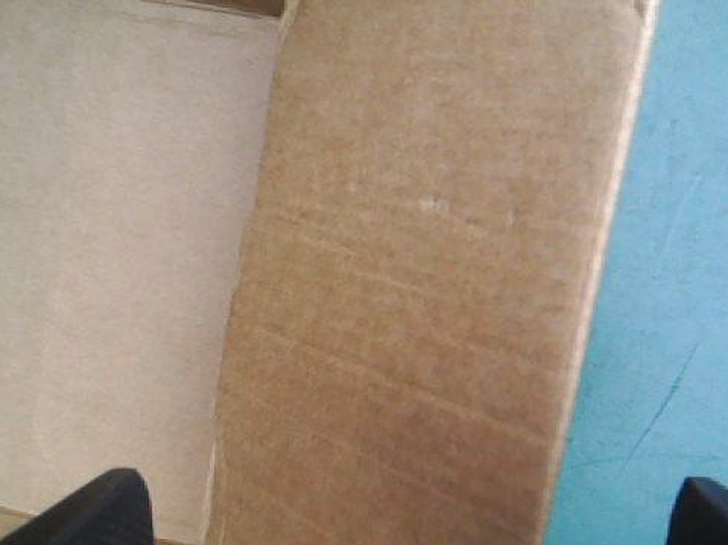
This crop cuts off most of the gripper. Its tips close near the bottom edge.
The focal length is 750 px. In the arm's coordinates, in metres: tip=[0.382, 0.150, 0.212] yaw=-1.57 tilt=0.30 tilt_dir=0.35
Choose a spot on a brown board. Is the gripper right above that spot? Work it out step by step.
Brown board: at (450, 135)
Spot straight below the gripper: (419, 497)
Offset right in the image: about 0.004 m
Offset up in the image: about 0.066 m
Image right, in the arm's axes = (cos(yaw), sin(yaw)) = (cos(-1.57), sin(-1.57)) = (0.001, -1.000)
Image up, in the arm's axes = (-sin(yaw), cos(yaw)) = (1.000, 0.001)
Move = offset right * image right + offset up * image up = 0.004 * (0.001, -1.000) + 0.066 * (1.000, 0.001) = (0.066, -0.004) m
Target = tip + move = (0.382, 0.150) + (0.066, -0.004) = (0.448, 0.146) m
Distance to move = sqrt(0.066^2 + (-0.004)^2) = 0.066 m
Lined up (within 0.02 m)? 0.066 >= 0.02, so no
